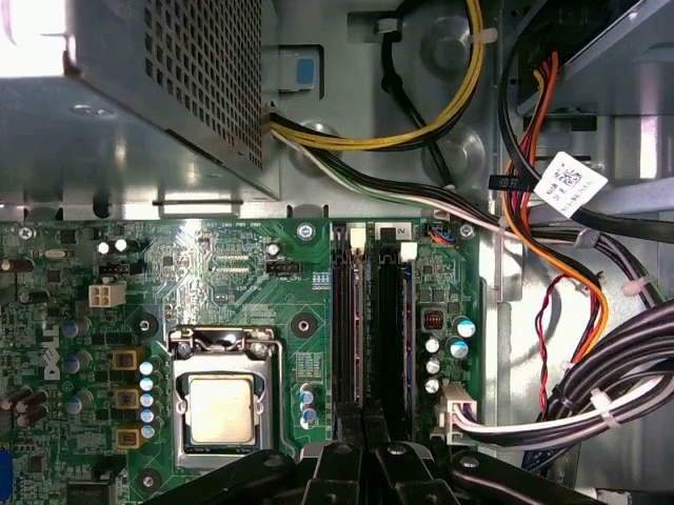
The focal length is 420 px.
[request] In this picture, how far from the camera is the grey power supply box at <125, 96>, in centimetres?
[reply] 6.2
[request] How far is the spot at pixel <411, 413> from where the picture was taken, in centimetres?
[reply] 17.0
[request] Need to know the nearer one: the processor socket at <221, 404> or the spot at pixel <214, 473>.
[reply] spot at pixel <214, 473>
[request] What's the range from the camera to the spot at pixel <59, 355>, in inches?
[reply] 7.7
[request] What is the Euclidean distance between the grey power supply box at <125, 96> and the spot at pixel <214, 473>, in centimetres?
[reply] 8.1
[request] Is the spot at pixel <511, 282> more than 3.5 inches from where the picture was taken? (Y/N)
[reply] Y
